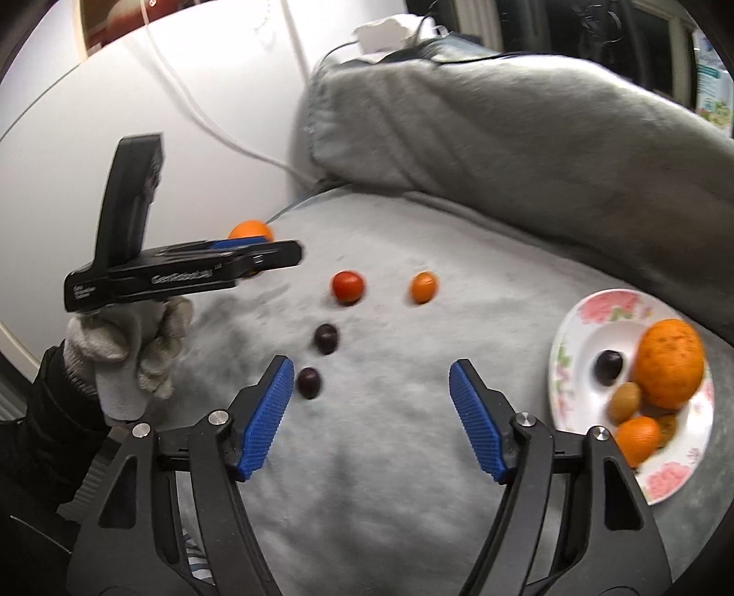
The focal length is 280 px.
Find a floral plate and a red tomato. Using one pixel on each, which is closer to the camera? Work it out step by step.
Floral plate: pixel (610, 319), depth ≈ 17.1 cm
Red tomato: pixel (347, 284), depth ≈ 26.4 cm
Comparison: 17.1 < 26.4
Answer: floral plate
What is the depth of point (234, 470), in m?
0.057
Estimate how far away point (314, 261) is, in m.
0.332
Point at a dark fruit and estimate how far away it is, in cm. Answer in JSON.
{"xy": [309, 379], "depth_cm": 20.3}
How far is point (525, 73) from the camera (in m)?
0.166
